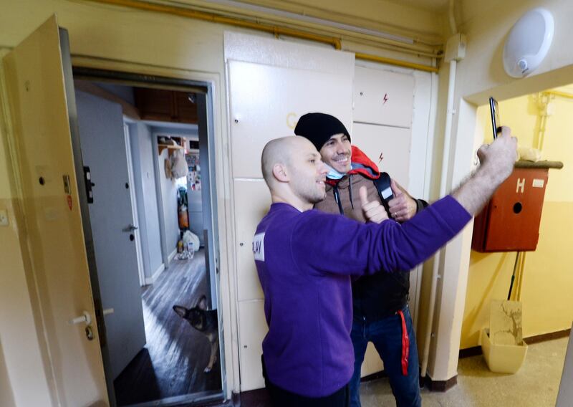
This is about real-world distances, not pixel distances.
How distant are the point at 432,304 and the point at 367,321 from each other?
2.85ft

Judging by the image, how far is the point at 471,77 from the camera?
1.48 metres

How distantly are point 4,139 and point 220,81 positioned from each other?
1137 millimetres

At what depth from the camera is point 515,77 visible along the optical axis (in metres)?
1.22

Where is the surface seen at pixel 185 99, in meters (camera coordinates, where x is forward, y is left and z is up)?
(3.05, 1.34, 1.37)

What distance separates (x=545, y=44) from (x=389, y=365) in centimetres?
175

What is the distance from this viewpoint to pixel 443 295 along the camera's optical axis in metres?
1.71

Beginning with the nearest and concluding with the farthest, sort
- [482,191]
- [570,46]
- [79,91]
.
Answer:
[482,191] → [570,46] → [79,91]

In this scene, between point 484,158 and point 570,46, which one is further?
point 570,46

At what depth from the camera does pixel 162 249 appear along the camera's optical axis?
158 inches

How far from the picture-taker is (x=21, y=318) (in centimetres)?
126

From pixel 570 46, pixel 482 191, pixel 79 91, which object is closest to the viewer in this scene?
pixel 482 191

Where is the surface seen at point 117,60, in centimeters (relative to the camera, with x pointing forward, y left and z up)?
(123, 90, 76)

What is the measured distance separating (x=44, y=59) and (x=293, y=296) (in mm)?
1287

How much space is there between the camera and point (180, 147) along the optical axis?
4.55 metres

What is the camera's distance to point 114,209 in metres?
1.92

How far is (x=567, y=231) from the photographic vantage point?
2201mm

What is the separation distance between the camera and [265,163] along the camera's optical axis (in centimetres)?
89

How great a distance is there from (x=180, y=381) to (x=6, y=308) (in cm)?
125

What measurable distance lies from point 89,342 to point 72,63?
4.41 ft

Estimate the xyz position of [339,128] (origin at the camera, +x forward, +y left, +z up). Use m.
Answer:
(1.19, -0.27, 0.38)

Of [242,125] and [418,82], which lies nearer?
[242,125]

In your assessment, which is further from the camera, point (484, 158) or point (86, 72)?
point (86, 72)
